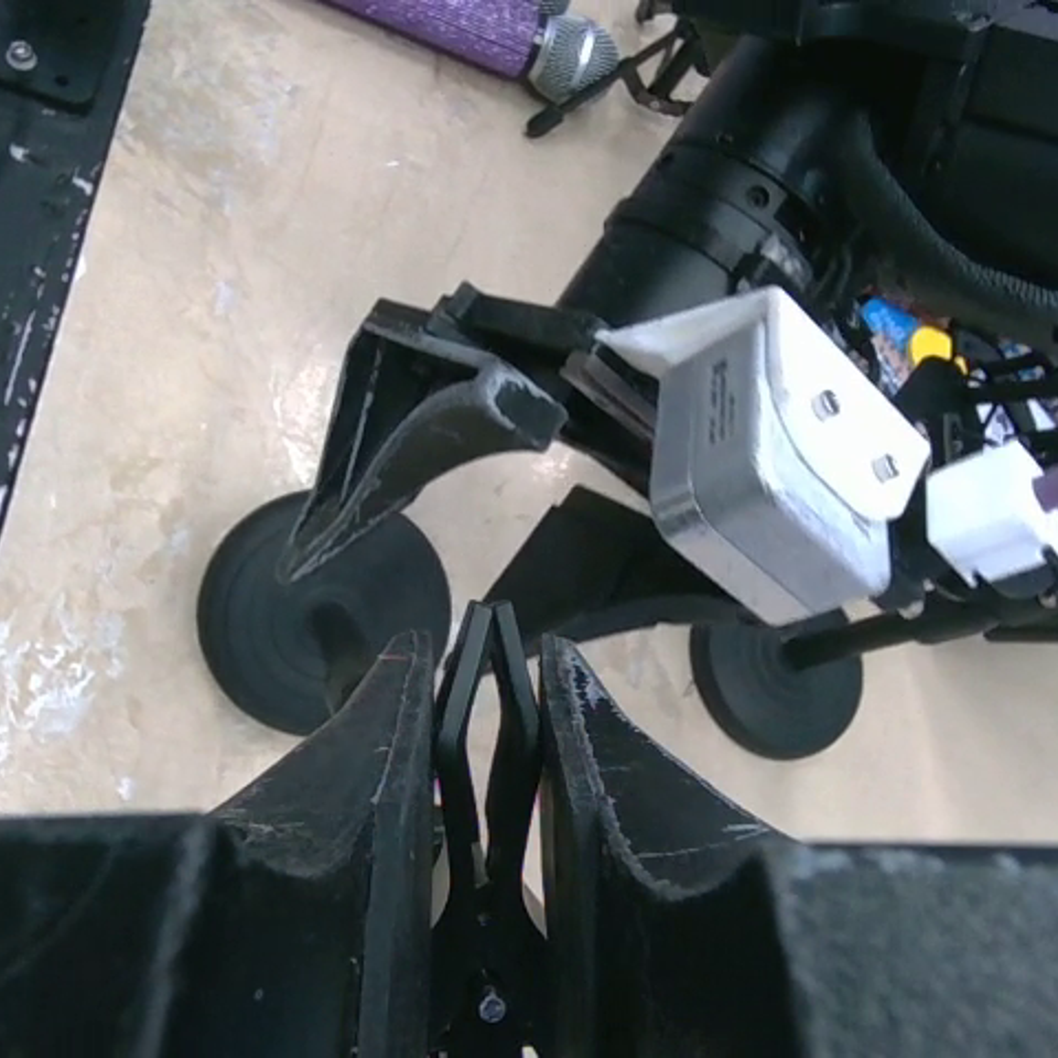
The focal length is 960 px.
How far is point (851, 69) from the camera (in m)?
0.23
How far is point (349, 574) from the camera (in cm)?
43.9
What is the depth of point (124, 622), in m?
0.42
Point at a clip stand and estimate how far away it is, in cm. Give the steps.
Location: (296, 633)
Edges: (207, 666), (423, 537)
Size in pixels = √((423 - 207)² + (666 - 537)²) = 252 px
True size ≈ 11.7 cm
Distance from the camera = focal length · true size / size in pixels = 960 · 11.7 / 252 = 44.6 cm
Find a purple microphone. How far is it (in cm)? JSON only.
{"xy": [530, 49], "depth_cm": 56.9}
